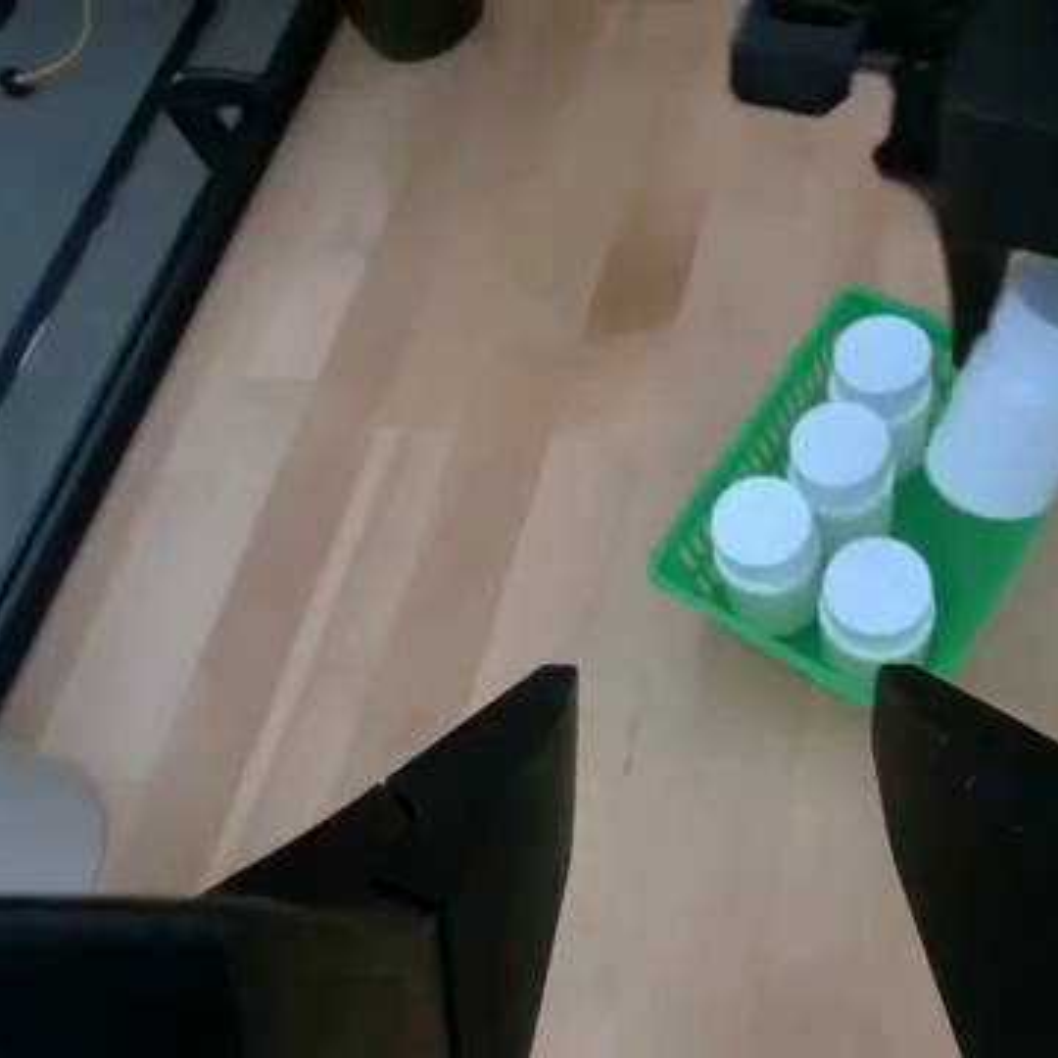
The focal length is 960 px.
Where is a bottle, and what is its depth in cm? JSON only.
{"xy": [765, 545], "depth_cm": 33.7}
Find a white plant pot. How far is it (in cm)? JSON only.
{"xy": [27, 809], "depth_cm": 38.4}
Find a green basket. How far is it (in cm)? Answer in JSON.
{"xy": [974, 548], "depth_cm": 39.0}
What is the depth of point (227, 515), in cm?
48.4
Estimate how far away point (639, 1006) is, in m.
0.347
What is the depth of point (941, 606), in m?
0.381
